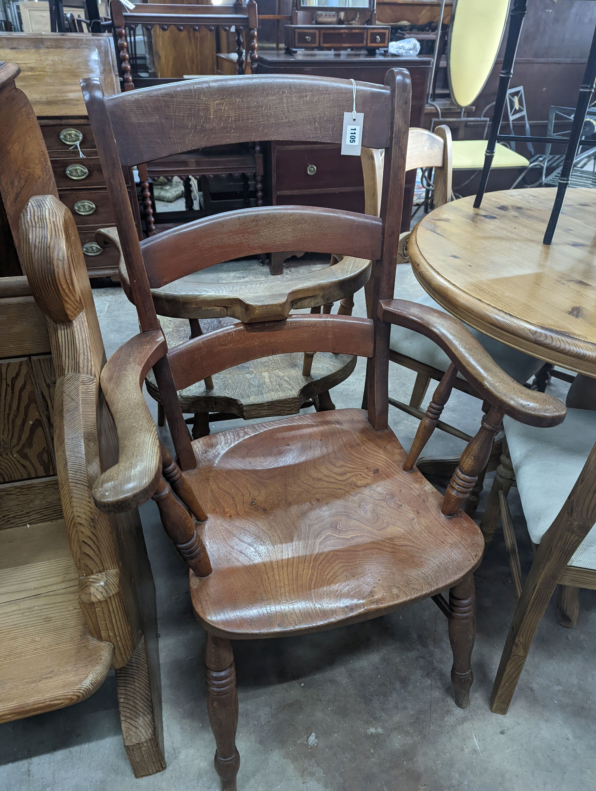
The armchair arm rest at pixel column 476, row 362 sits 1012 millimeters from the camera.
